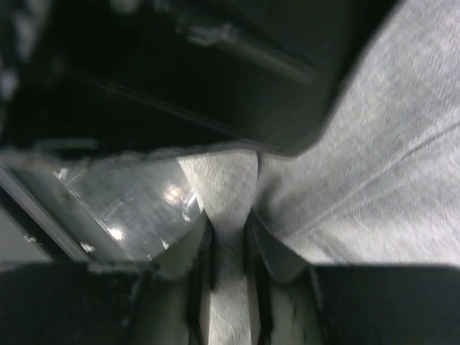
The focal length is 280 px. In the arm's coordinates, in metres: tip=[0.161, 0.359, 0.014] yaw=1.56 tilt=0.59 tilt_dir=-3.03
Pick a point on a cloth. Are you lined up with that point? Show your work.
Cloth: at (371, 195)
Spot straight below the gripper: (229, 212)
Offset right in the image ≈ 0.070 m
Offset up in the image ≈ 0.012 m
Image right, in the arm's axes = (cos(yaw), sin(yaw)) = (cos(1.56), sin(1.56)) = (0.011, 1.000)
Image up, in the arm's axes = (-sin(yaw), cos(yaw)) = (-1.000, 0.011)
Move = offset right × image right + offset up × image up = 0.070 × (0.011, 1.000) + 0.012 × (-1.000, 0.011) = (-0.011, 0.070) m
Goal = tip + move = (0.161, 0.359) + (-0.011, 0.070) = (0.150, 0.429) m
Length of the move = √((-0.011)² + 0.070²) = 0.071 m
Lined up (within 0.02 m)? 0.071 ≥ 0.02, so no
